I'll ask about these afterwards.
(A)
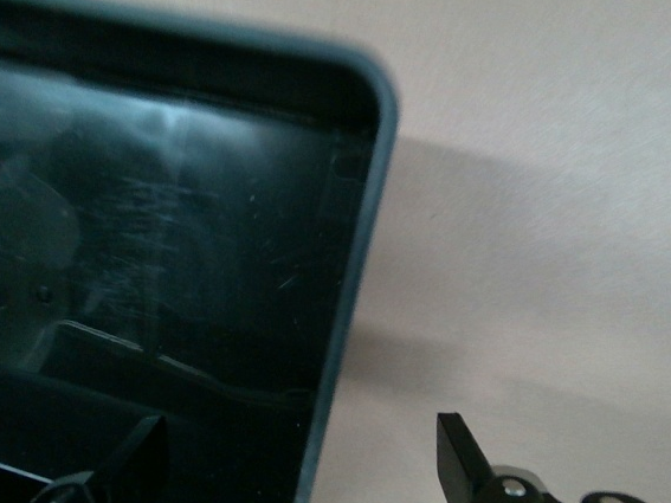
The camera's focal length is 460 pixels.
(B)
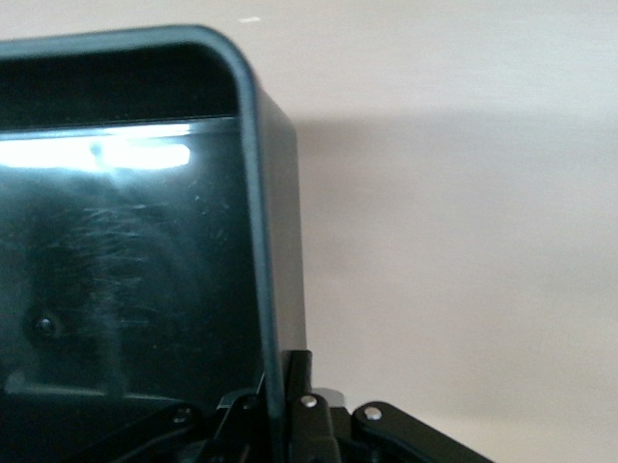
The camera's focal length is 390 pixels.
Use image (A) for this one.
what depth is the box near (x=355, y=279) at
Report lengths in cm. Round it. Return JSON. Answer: {"estimate_cm": 20}
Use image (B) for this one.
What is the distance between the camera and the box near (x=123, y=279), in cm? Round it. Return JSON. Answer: {"estimate_cm": 23}
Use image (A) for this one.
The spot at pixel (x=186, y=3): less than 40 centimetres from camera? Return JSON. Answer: {"estimate": true}
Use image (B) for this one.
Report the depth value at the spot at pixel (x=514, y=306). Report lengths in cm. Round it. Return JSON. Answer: {"estimate_cm": 32}
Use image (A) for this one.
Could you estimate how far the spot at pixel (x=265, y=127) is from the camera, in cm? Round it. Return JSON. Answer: {"estimate_cm": 20}
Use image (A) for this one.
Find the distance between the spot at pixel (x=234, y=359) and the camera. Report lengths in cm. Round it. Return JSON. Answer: {"estimate_cm": 22}
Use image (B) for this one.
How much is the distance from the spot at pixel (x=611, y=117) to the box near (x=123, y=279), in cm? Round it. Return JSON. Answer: {"estimate_cm": 34}
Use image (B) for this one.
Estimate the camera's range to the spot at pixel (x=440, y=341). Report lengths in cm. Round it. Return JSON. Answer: {"estimate_cm": 34}
